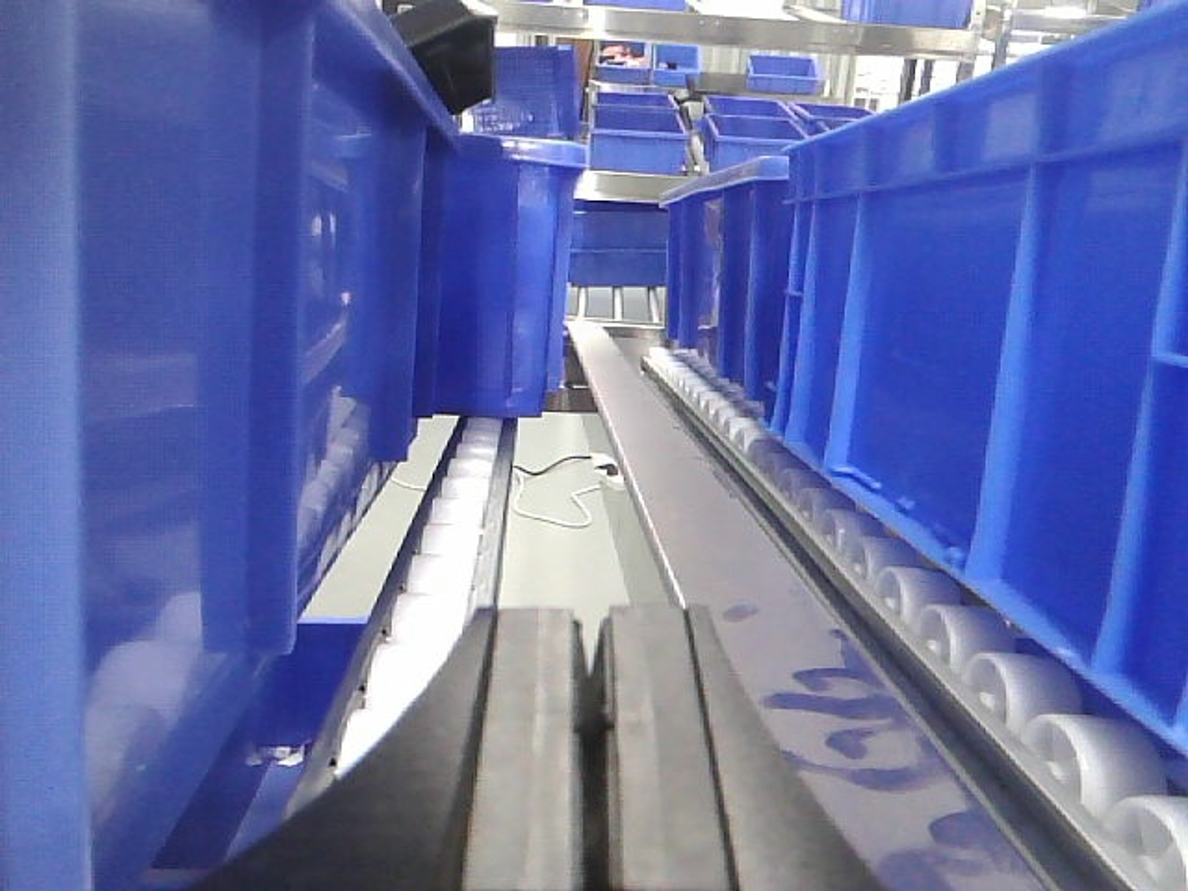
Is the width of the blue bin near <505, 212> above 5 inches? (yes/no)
No
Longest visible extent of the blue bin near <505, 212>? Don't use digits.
Seven inches
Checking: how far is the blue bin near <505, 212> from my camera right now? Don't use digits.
Twenty-two inches
